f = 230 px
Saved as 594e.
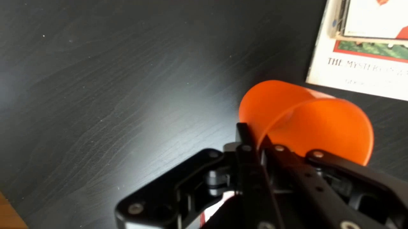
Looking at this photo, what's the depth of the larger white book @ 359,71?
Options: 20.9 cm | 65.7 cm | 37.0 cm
20.9 cm
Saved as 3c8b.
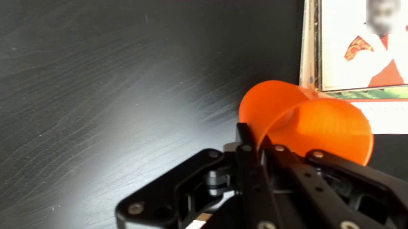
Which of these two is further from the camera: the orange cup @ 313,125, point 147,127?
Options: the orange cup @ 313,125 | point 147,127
point 147,127
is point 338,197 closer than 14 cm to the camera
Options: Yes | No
Yes
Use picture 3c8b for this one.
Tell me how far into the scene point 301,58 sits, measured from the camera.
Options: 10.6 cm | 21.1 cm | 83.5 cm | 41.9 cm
21.1 cm
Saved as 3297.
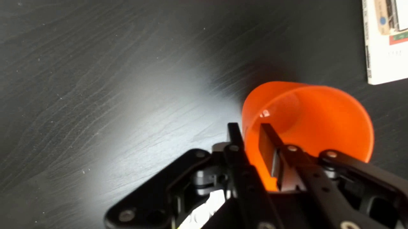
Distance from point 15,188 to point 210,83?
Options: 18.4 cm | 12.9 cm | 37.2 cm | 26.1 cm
26.1 cm
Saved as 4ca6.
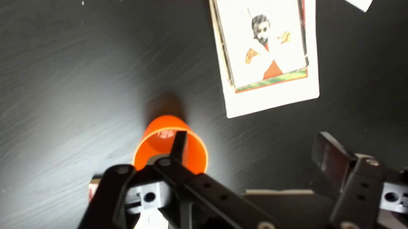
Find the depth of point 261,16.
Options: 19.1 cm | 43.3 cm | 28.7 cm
28.7 cm
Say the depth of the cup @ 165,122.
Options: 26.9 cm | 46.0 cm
26.9 cm
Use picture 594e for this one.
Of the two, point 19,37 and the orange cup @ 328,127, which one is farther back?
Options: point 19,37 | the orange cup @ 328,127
point 19,37
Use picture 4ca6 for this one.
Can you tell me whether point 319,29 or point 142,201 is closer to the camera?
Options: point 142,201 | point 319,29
point 142,201
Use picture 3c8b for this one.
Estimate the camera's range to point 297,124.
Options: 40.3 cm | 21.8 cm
21.8 cm
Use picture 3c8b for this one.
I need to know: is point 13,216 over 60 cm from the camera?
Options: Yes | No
No
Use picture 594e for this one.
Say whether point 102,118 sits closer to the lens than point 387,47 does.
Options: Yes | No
No
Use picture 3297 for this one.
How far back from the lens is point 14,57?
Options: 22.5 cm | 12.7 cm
22.5 cm
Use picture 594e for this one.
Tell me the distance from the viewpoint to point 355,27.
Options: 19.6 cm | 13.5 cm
19.6 cm
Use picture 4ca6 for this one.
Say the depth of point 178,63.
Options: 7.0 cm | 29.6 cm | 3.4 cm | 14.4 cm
29.6 cm
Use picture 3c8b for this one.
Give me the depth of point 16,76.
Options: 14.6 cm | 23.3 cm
23.3 cm
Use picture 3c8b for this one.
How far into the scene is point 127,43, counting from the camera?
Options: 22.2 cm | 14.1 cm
22.2 cm
